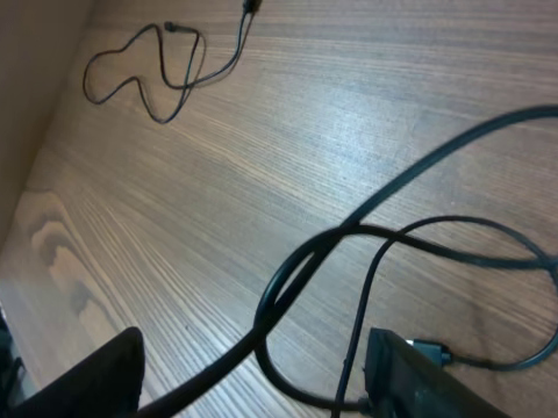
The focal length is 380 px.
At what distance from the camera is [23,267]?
0.60m

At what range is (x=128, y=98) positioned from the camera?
501 millimetres

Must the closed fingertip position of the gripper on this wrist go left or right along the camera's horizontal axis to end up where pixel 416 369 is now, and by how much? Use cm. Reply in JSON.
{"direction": "right", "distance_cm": 3.1}

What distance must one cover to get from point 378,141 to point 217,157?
16.6 centimetres

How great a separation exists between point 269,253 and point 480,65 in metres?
0.20

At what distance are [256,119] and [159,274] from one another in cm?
19.3

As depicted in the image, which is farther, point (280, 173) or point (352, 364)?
point (280, 173)

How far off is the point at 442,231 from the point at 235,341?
19.1cm

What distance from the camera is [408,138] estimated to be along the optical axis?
0.886 ft

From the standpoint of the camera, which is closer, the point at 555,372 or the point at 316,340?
the point at 555,372

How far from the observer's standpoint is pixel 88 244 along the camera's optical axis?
49.5 centimetres

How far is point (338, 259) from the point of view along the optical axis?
284 millimetres

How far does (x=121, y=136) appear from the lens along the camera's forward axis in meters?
0.49

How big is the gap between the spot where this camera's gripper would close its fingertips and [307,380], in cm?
20.9

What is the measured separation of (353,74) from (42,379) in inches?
21.96

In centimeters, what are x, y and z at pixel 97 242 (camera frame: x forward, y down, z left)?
(48.5, 4.4, 24.0)

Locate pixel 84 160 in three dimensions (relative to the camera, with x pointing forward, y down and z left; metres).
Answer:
(0.544, -0.072, 0.289)

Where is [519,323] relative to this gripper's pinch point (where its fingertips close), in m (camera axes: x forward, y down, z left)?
(0.121, 0.029, -0.138)

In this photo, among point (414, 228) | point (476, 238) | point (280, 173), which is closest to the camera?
point (476, 238)

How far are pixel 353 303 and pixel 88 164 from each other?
1.451ft

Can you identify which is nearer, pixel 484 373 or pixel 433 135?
pixel 484 373

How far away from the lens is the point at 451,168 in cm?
25.0

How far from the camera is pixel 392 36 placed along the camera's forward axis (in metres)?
0.29

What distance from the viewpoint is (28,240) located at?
0.61m

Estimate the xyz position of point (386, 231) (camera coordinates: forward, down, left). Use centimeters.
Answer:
(26.4, 1.6, -7.4)

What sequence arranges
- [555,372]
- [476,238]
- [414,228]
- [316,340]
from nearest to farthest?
1. [555,372]
2. [476,238]
3. [414,228]
4. [316,340]

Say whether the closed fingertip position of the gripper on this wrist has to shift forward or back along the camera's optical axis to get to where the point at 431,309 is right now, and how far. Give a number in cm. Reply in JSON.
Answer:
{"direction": "forward", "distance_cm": 14.7}
